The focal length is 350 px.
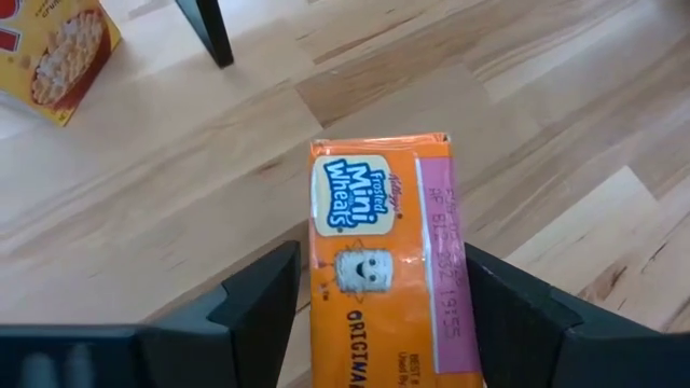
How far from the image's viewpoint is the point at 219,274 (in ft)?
0.649

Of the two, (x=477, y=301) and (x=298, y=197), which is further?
(x=298, y=197)

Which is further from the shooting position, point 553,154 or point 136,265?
point 553,154

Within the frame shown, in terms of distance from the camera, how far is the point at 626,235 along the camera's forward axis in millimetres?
236

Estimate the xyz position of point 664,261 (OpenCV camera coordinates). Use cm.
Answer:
(21.5, 4.4, 23.4)

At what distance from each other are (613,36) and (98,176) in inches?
15.44

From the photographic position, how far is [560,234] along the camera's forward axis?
9.06 inches

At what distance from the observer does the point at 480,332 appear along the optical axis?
8.6 cm

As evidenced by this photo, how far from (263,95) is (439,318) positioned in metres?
0.191

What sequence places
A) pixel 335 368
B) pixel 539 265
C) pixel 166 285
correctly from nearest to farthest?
pixel 335 368, pixel 166 285, pixel 539 265

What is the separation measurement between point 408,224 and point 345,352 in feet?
0.116

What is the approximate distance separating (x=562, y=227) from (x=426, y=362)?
0.637 feet

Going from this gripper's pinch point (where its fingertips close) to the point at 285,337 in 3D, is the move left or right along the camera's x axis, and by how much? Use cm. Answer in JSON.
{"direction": "left", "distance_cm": 2.6}

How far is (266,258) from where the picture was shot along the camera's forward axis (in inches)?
3.57

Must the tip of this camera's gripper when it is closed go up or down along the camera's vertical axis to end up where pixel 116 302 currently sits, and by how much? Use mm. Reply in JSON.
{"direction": "down", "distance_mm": 38}

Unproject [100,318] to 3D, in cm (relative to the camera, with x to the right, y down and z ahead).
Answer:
(-13.2, 6.5, 18.5)

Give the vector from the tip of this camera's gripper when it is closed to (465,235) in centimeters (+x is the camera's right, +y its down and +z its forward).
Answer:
(6.5, 0.5, 11.2)

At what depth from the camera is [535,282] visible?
76 millimetres

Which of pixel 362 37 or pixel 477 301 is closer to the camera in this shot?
pixel 477 301

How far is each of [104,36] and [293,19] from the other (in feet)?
0.395

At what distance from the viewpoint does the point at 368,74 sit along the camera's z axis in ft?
0.802

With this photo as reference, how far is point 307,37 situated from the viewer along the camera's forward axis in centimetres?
24.7

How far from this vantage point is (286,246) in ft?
0.329

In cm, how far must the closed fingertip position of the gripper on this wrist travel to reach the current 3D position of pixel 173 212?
14.7

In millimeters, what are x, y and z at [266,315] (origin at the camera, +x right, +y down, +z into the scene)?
(-17, 25, 74)

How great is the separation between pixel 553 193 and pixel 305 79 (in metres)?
0.187

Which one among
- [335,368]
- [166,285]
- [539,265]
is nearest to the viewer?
[335,368]
